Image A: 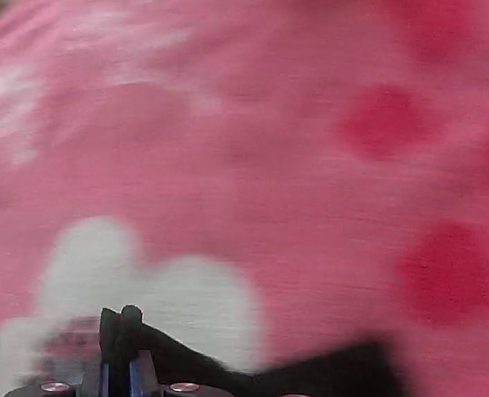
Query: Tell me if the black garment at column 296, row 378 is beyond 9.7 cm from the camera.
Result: Yep.
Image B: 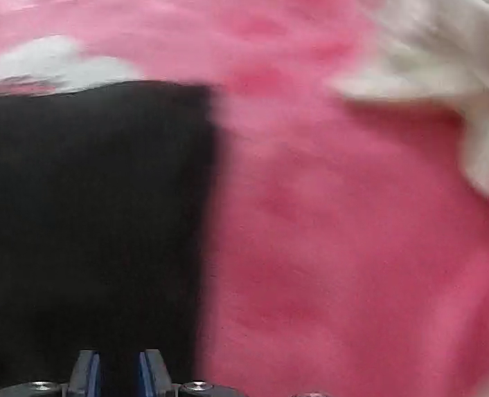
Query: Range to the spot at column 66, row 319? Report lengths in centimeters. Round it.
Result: I'd estimate 22 cm.
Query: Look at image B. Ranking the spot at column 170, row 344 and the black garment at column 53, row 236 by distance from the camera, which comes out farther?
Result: The black garment at column 53, row 236 lies farther out.
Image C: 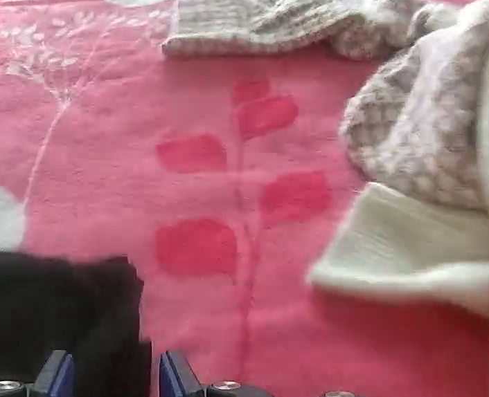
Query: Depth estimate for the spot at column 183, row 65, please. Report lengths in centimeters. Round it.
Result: It's 40 cm away.
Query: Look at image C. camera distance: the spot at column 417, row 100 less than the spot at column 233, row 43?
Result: Yep.
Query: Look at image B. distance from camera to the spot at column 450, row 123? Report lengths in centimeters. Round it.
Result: Somewhere near 31 cm.
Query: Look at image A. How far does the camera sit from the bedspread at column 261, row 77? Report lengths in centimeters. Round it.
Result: About 32 cm from the camera.
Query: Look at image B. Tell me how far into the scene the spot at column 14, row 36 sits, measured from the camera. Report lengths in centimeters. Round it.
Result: The camera is 50 cm from the spot at column 14, row 36.
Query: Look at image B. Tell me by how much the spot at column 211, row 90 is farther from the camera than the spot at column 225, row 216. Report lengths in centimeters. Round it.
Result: 7 cm, approximately.
